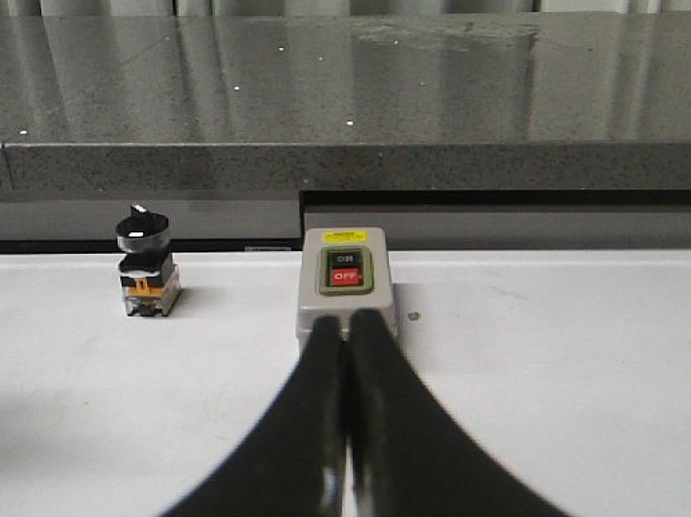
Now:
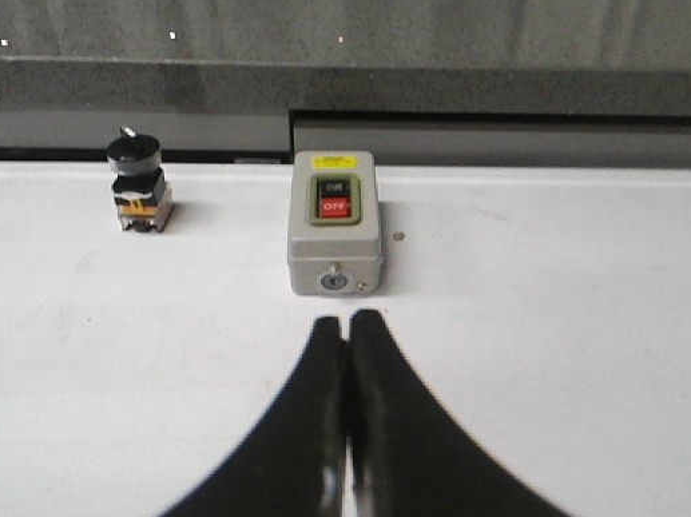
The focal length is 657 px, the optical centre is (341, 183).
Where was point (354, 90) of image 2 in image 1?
[364, 169]
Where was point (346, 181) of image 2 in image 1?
[357, 253]
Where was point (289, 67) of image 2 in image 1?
[299, 148]
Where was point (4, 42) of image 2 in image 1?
[23, 131]
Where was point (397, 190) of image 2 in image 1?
[411, 272]
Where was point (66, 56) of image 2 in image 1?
[82, 143]
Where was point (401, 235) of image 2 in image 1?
[416, 315]
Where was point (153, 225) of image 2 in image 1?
[158, 308]
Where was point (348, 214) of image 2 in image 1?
[359, 283]
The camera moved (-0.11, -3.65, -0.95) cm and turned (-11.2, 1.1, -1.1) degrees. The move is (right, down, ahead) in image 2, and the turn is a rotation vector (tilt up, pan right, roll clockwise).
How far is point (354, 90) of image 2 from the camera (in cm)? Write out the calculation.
Match in image 1: (364, 169)
Lens distortion: small
Corrected for the turn = (364, 169) rotated by (11.2, -1.1, 1.1) degrees = (353, 39)
Disparity in y = 39 − 90 = -51 px
Pixels from centre = 39 − 183 = -144 px
Depth = (focal length × move down − pixels from centre × move ahead) ÷ disparity = (657 × (-3.65) − (-144) × (-0.95)) ÷ (-51) = (-2398.05 − 136.8) ÷ (-51) = -2534.85 ÷ (-51) = 49.7 cm
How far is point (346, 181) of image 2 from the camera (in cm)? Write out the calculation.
Match in image 1: (357, 253)
Lens distortion: small
Corrected for the turn = (357, 253) rotated by (11.2, -1.1, 1.1) degrees = (344, 124)
Disparity in y = 124 − 181 = -57 px
Pixels from centre = 124 − 183 = -59 px
Depth = (focal length × move down − pixels from centre × move ahead) ÷ disparity = (657 × (-3.65) − (-59) × (-0.95)) ÷ (-57) = (-2398.05 − 56.05) ÷ (-57) = -2454.1 ÷ (-57) = 43.1 cm
